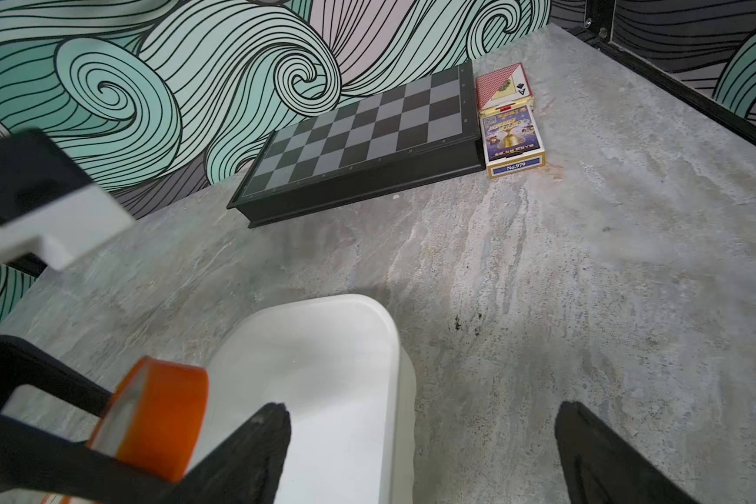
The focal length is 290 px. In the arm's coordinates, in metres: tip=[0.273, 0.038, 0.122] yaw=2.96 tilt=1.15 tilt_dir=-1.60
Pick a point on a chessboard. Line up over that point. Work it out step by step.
Chessboard: at (397, 141)
Spot straight below the gripper: (481, 457)
Gap right in the picture ~ -0.059 m
Gap up in the picture ~ 0.303 m
Picture right, in the arm's axes = (cos(yaw), sin(yaw)) = (cos(2.96), sin(2.96)) = (-0.984, 0.181)
Picture up, in the arm's axes = (-sin(yaw), cos(yaw)) = (-0.181, -0.984)
Move = gap right * picture right + gap up * picture up = -0.059 * (-0.984, 0.181) + 0.303 * (-0.181, -0.984) = (0.003, -0.309) m
Goal = tip + move = (0.273, 0.038) + (0.003, -0.309) = (0.276, -0.271) m
Distance to move = sqrt(0.003**2 + (-0.309)**2) = 0.309 m
Already lined up (within 0.02 m)? 0.309 >= 0.02, so no
